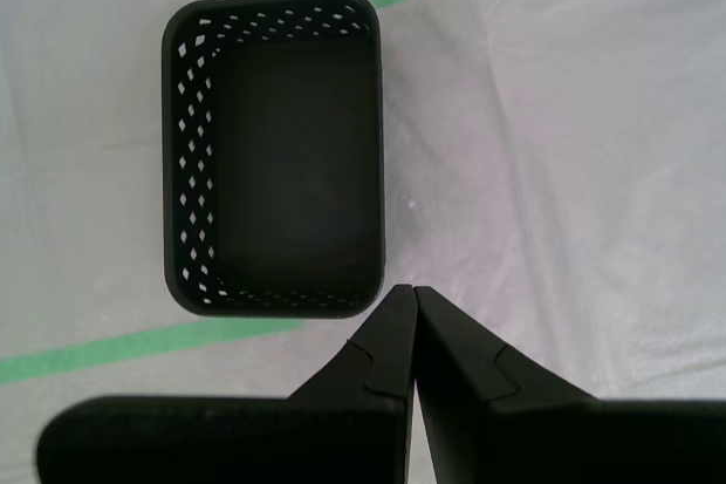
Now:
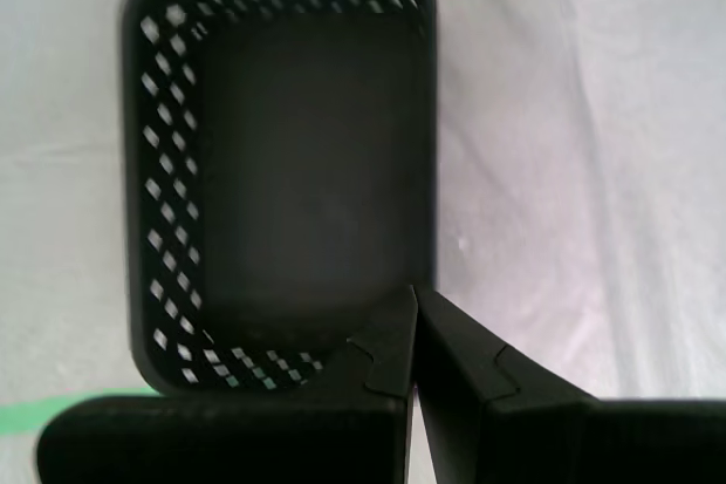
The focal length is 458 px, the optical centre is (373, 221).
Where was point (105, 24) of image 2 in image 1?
[147, 50]
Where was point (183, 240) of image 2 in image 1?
[202, 205]
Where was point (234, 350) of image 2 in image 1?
[240, 292]
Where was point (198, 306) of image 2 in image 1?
[212, 256]
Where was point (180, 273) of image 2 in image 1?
[201, 230]
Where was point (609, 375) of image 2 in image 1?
[526, 302]
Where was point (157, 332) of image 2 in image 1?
[184, 269]
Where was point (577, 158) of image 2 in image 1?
[494, 138]
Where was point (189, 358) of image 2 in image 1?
[206, 290]
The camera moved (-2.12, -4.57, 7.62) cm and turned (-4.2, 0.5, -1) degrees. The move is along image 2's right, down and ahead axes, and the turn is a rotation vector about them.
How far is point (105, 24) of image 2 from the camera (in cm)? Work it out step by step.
Same point in image 1: (147, 50)
Lens distortion: small
Corrected for the turn = (147, 50) rotated by (4.2, -0.5, 1) degrees = (138, 6)
Parallax in x = 138 - 105 = 33 px
Pixels from centre = 138 - 373 = -235 px
Depth = (focal length · move right - pixels from centre · move ahead) / parallax = (458 · (-2.12) - (-235) · 7.62) / 33 = (-970.96 - (-1790.7)) / 33 = 819.74 / 33 = 24.8 cm
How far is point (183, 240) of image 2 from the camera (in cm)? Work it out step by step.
Same point in image 1: (202, 205)
Lens distortion: small
Corrected for the turn = (202, 205) rotated by (4.2, -0.5, 1) degrees = (197, 168)
Parallax in y = 168 - 240 = -72 px
Pixels from centre = 168 - 221 = -53 px
Depth = (focal length · move down - pixels from centre · move ahead) / parallax = (458 · (-4.57) - (-53) · 7.62) / (-72) = (-2093.06 - (-403.86)) / (-72) = -1689.2 / (-72) = 23.5 cm
